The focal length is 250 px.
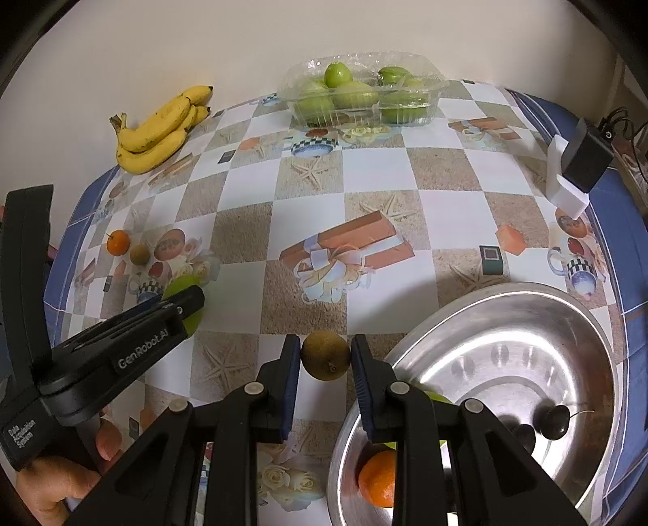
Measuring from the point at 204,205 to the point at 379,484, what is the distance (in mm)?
298

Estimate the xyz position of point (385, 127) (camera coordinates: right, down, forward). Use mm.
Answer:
(72, -172, 239)

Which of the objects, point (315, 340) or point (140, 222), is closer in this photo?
point (315, 340)

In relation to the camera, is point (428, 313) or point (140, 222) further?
point (140, 222)

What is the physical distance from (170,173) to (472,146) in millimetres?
409

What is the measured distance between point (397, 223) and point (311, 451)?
0.610ft

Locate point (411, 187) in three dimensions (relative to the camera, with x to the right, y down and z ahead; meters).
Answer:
(0.080, -0.082, 0.203)

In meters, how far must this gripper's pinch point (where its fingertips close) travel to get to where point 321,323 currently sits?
0.048

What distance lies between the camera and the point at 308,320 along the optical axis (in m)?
0.180

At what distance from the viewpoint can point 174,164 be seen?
1.021ft

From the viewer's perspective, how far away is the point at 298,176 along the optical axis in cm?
23.3

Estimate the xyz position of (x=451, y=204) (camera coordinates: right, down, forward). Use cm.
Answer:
(11.2, -6.4, 18.9)

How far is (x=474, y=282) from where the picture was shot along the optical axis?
0.162m

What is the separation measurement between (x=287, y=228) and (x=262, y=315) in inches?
3.05

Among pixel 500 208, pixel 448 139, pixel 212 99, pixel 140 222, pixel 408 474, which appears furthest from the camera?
pixel 212 99

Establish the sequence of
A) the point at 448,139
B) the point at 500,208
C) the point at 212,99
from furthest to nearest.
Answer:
the point at 212,99
the point at 448,139
the point at 500,208

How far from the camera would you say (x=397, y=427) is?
66 millimetres

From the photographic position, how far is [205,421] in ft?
0.214

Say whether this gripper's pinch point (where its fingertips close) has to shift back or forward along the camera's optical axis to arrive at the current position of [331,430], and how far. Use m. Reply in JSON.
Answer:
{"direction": "forward", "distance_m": 0.019}

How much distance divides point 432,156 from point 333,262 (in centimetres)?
15.3

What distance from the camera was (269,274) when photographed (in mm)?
201

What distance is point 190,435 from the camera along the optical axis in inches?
2.26

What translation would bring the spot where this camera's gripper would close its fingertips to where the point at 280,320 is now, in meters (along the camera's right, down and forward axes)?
(-0.033, -0.004, 0.055)

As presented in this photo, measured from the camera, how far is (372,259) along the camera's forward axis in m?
0.186

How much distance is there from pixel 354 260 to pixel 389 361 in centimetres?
8.6

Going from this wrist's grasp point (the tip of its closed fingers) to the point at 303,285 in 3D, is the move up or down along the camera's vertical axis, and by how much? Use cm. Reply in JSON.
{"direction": "up", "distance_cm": 3.1}

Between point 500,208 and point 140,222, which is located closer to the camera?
point 500,208
